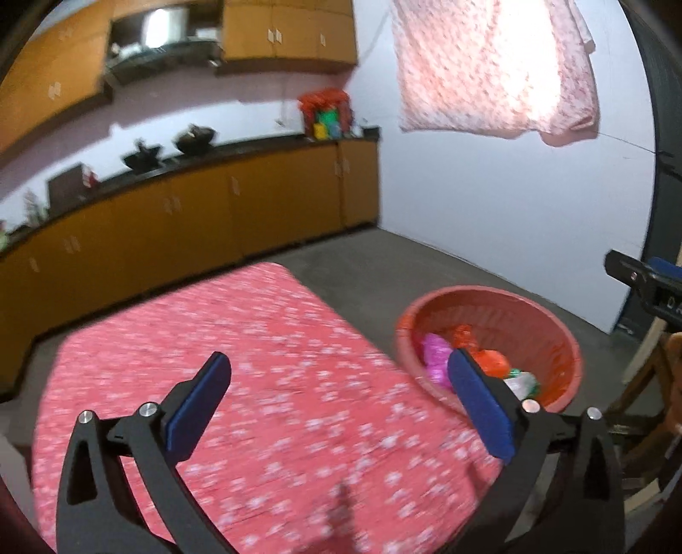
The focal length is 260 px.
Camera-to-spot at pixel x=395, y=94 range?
~1.53 m
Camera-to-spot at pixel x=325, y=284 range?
~1.44 m
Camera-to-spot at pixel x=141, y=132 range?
~1.31 m
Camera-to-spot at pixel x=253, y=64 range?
~1.39 m
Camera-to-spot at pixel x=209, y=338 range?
~0.34 m
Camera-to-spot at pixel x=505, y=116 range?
~0.95 m
